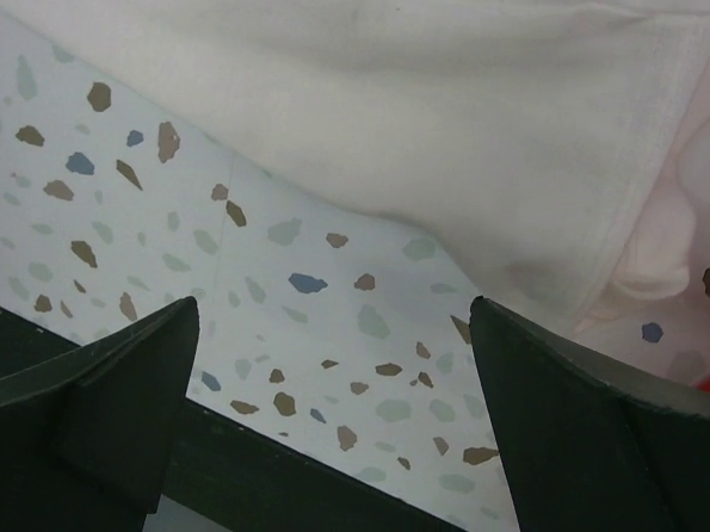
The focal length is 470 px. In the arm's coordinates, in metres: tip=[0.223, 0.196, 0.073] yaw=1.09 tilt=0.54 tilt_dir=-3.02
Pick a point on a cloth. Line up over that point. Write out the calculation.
Cloth: at (493, 103)
Going straight down, the gripper lands at: (383, 234)
Gap right in the image ≈ 0.039 m
Gap up in the image ≈ 0.057 m
Image right, in the arm's axes = (cos(yaw), sin(yaw)) = (cos(1.09), sin(1.09)) = (0.462, 0.887)
Image up, in the arm's axes = (-sin(yaw), cos(yaw)) = (-0.887, 0.462)
Move = gap right × image right + gap up × image up = 0.039 × (0.462, 0.887) + 0.057 × (-0.887, 0.462) = (-0.033, 0.061) m
Target = tip + move = (0.223, 0.196) + (-0.033, 0.061) = (0.190, 0.257) m
Length of the move = √((-0.033)² + 0.061²) = 0.069 m
Lined up already (within 0.02 m)? 0.069 ≥ 0.02, so no
